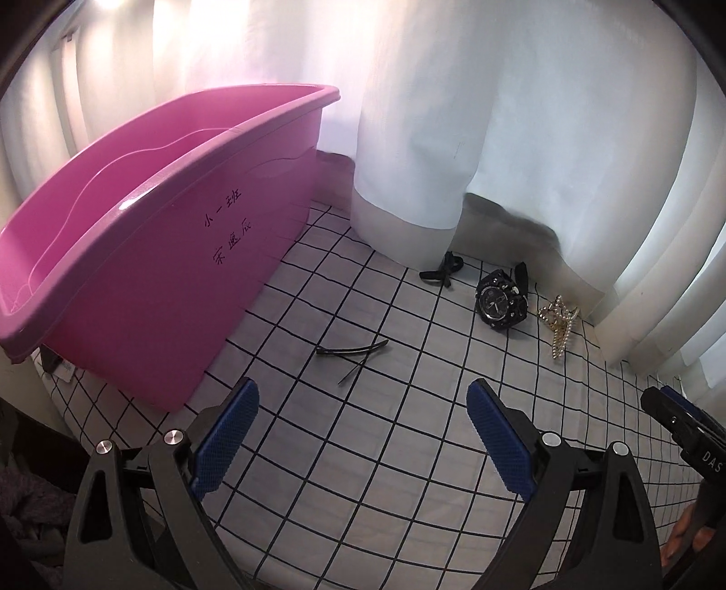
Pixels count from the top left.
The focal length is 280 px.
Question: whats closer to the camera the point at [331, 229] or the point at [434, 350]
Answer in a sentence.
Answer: Of the point at [331, 229] and the point at [434, 350], the camera is closer to the point at [434, 350].

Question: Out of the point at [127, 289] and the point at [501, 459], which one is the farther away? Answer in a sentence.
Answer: Between the point at [501, 459] and the point at [127, 289], the one that lies farther from the camera is the point at [127, 289].

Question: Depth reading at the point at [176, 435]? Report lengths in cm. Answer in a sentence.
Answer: The scene depth at the point at [176, 435] is 6.5 centimeters.

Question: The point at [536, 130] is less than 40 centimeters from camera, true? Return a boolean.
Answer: True

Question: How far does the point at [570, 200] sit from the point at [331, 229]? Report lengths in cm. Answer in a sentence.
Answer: In the real scene, the point at [331, 229] and the point at [570, 200] are separated by 32.1 centimeters, point to point.

